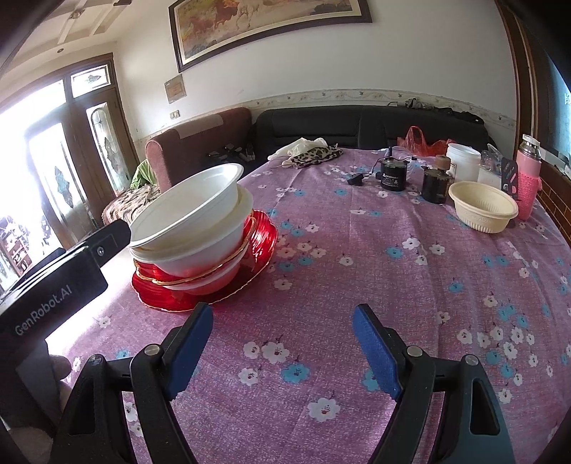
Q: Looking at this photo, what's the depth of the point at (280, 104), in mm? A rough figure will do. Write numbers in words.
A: one thousand five hundred seventy-eight millimetres
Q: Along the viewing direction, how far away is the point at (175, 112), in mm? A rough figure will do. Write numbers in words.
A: one thousand nine hundred seventy-seven millimetres
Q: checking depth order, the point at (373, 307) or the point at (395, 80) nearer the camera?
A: the point at (373, 307)
